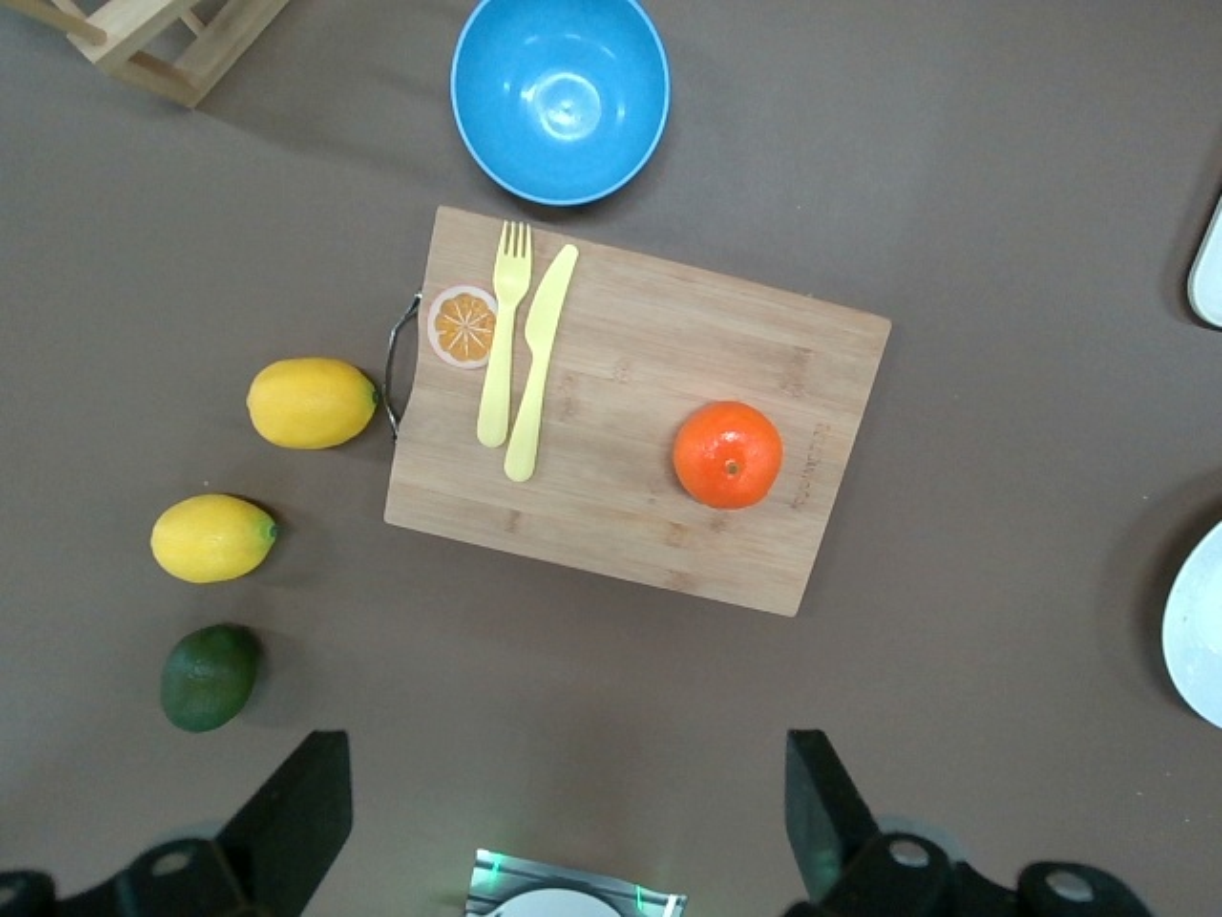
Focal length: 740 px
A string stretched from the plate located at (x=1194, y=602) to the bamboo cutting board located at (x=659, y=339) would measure 466 mm.
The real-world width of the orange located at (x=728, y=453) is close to 73 mm.
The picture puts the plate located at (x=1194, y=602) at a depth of 573 mm.
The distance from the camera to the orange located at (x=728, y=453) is 492 mm.
